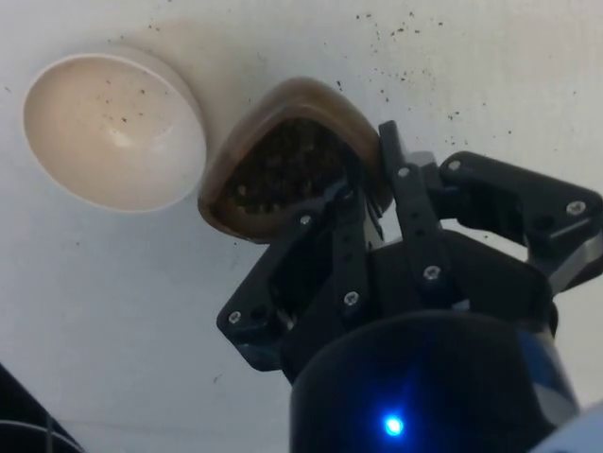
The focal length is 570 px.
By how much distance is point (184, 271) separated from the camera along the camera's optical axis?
53.6 centimetres

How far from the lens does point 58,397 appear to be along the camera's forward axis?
2.224ft

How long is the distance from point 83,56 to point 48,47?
0.077m

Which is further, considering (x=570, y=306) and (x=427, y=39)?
(x=570, y=306)

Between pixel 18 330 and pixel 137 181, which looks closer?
pixel 137 181

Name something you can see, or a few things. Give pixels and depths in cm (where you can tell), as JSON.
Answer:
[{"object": "bowl", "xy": [112, 129], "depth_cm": 43.5}, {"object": "cup", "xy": [283, 165]}]

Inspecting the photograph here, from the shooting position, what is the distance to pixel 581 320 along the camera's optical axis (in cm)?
55.6

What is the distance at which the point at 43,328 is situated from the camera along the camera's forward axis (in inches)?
23.55

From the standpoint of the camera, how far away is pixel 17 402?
695mm

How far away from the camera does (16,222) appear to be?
506 mm

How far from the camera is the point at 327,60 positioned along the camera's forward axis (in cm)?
39.8

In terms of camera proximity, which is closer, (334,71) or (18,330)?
(334,71)

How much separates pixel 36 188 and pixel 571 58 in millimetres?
418

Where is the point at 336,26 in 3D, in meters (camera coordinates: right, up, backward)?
(0.023, 0.132, -0.382)

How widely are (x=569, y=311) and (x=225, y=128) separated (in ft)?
1.201

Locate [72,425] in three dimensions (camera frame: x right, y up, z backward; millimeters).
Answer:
(-284, -247, -717)

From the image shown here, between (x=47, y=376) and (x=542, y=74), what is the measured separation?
585 mm

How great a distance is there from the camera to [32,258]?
20.99 inches
